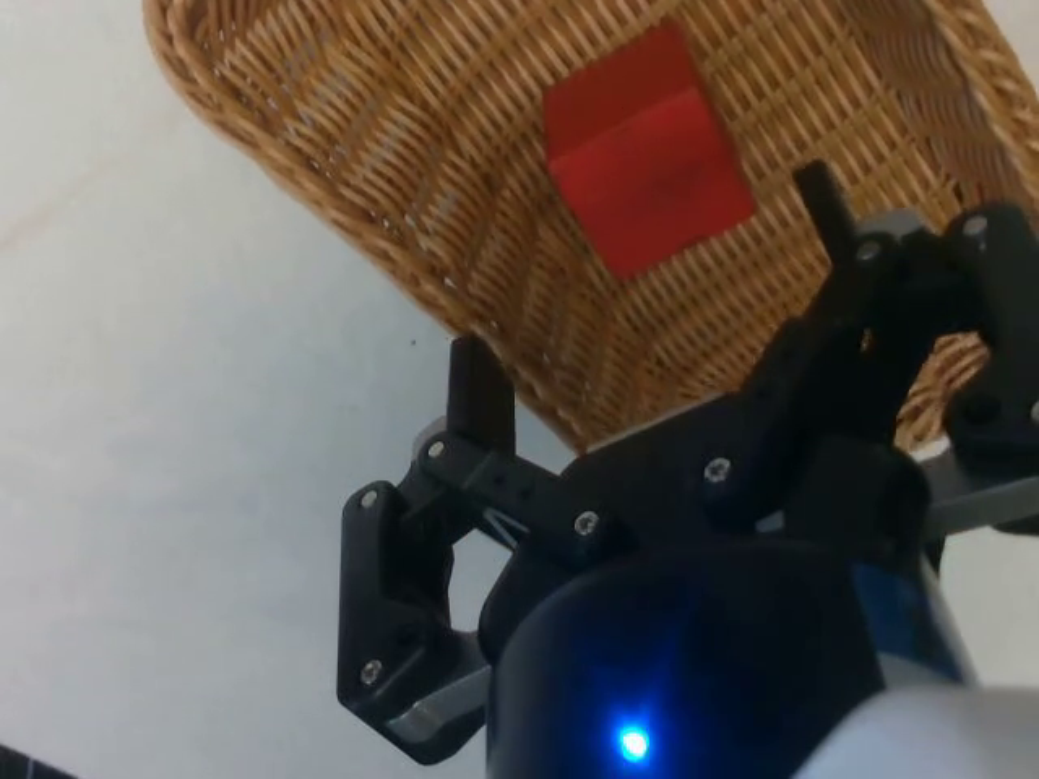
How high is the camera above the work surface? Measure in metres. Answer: 0.333 m.
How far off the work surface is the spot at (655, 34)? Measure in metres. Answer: 0.023 m.
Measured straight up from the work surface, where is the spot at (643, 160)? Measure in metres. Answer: 0.068 m.
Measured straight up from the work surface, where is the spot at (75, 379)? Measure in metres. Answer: 0.000 m.
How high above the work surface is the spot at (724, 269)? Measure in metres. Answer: 0.015 m.
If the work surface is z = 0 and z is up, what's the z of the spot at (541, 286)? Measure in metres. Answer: 0.030 m.
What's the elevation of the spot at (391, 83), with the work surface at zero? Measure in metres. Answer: 0.015 m.
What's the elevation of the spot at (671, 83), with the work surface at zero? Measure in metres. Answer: 0.060 m.
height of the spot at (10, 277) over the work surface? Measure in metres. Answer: 0.000 m.
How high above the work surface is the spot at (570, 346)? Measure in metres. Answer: 0.040 m.
